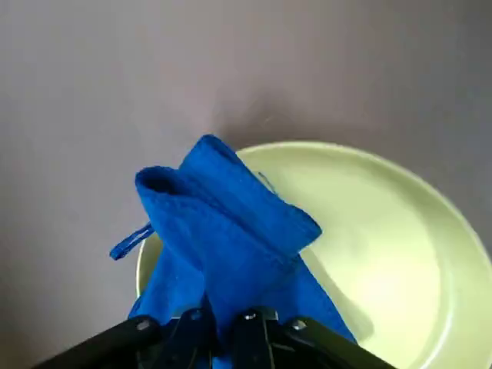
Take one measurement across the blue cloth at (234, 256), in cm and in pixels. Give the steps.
Physical span ≈ 7.2 cm
Endpoints: (232, 319), (238, 157)
Apparent span = √((238 − 232)² + (319 − 157)²) = 162 px
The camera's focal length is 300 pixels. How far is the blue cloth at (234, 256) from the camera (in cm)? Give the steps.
Distance from the camera = focal length × physical span ÷ apparent span = 300 × 7.2 ÷ 162 = 13.3 cm
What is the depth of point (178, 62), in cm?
15.6
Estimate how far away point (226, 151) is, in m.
0.156
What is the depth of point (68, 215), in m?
0.199
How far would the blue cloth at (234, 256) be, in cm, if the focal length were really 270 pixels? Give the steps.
Distance from the camera = focal length × physical span ÷ apparent span = 270 × 7.2 ÷ 162 = 12.0 cm
